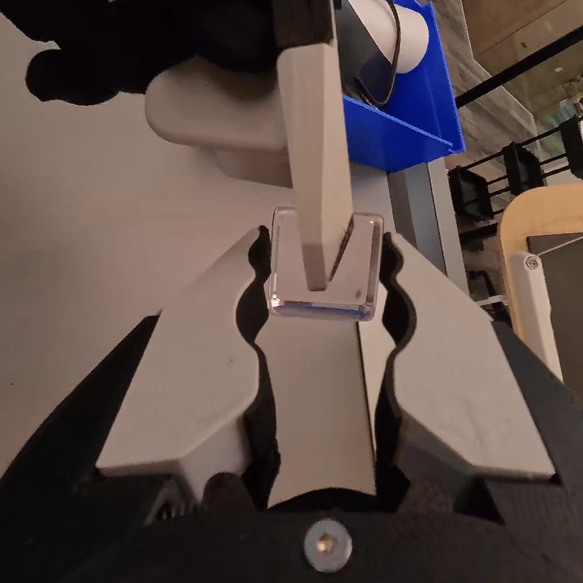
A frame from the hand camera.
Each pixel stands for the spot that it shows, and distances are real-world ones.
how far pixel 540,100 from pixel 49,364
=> About 4.5 metres.
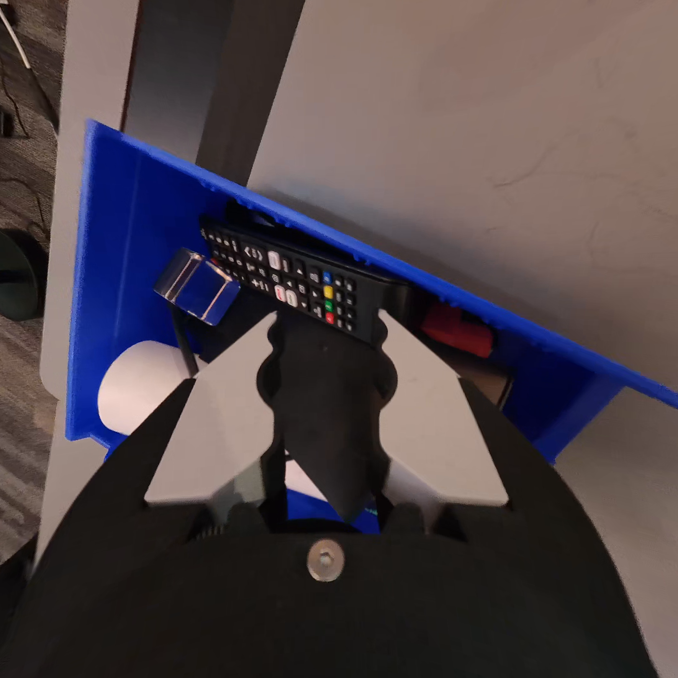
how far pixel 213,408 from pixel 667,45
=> About 0.3 metres.
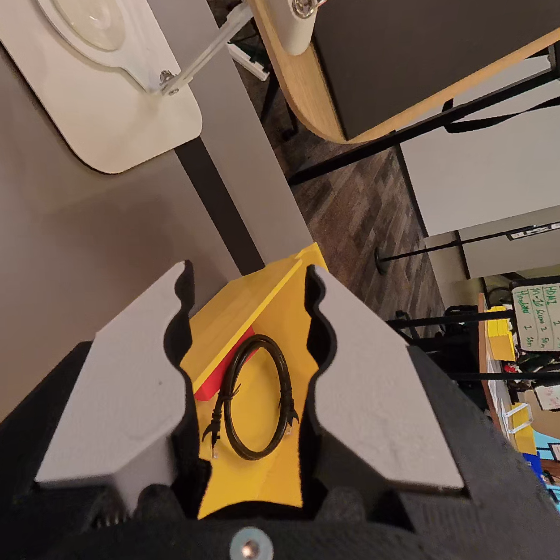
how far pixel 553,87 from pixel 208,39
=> About 3.9 metres.
